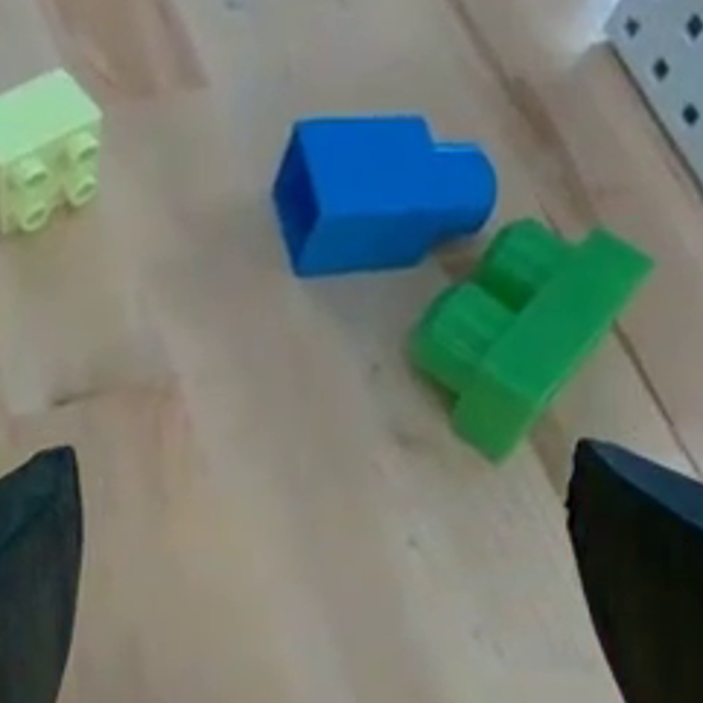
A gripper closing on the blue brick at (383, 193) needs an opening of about 4.2 centimetres.
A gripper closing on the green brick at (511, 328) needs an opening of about 3.6 centimetres.
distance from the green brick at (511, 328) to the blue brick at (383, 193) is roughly 4.9 centimetres
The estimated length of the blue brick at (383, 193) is 6.2 centimetres.
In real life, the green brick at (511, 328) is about 5.7 centimetres long.
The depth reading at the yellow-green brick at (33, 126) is 24.2 centimetres.
